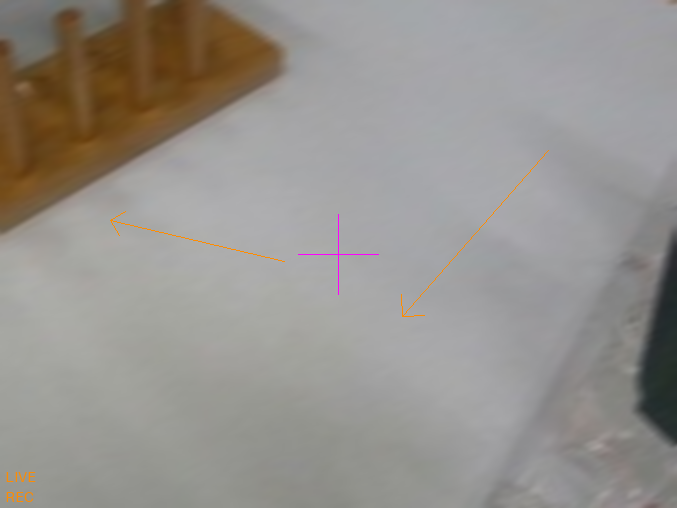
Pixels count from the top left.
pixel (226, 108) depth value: 13.9 inches
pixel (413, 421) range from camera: 10.4 inches
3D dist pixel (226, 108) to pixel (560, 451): 8.6 inches
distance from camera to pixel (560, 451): 7.3 inches
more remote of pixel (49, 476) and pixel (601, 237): pixel (601, 237)
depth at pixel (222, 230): 12.1 inches
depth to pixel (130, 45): 11.7 inches
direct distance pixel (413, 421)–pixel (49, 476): 4.5 inches
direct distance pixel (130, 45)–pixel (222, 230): 3.2 inches
